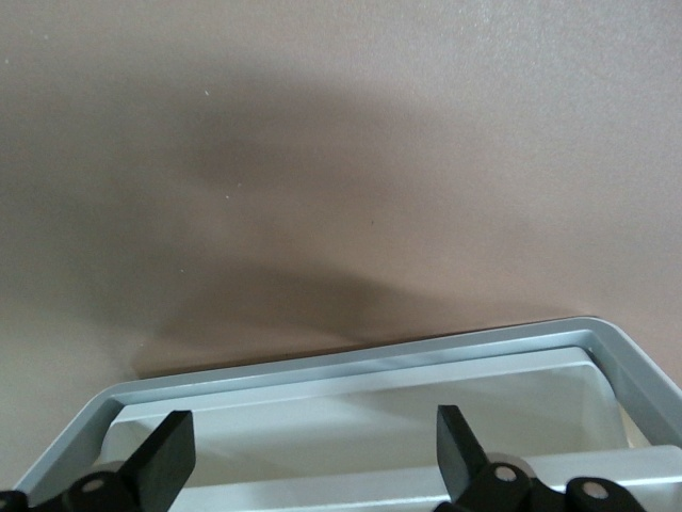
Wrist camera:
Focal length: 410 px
What's the z-distance of pixel x=524, y=484 from the camera?
Answer: 0.100 m.
What's the range from the camera to pixel x=554, y=85?
Answer: 0.164 m.
I need the actual distance from pixel x=629, y=244 to pixel x=536, y=180, not the on-screen one.
Answer: 0.058 m.
So how far away from us is pixel x=356, y=288 in this picture?
Answer: 0.216 m.
I want to know how far pixel x=536, y=180 is from the camera.
Answer: 0.182 m.
Does pixel x=48, y=112 sit beyond the 0.1 m mark from the camera?
Answer: Yes.
I'd like the distance from the camera to pixel x=629, y=244.
Answer: 0.193 m.
